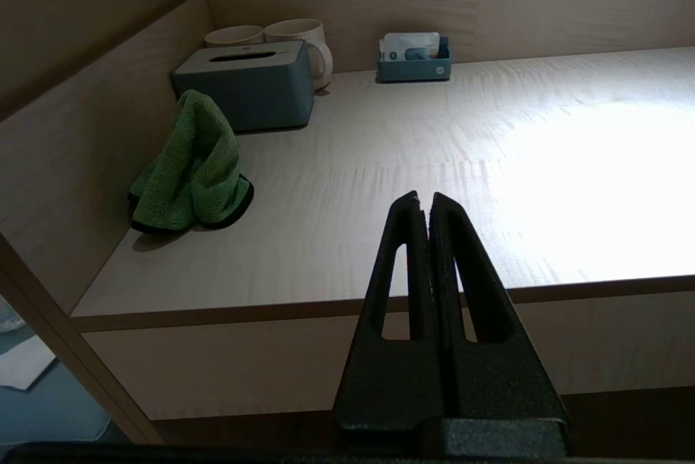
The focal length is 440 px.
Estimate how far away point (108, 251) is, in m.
0.418
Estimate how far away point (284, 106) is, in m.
0.576
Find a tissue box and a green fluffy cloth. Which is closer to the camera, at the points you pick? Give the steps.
Tissue box: pixel (255, 78), depth: about 55.2 cm
Green fluffy cloth: pixel (191, 189), depth: about 43.6 cm
Comparison: 43.6 < 55.2
Closer to the camera: green fluffy cloth
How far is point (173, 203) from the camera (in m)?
0.441
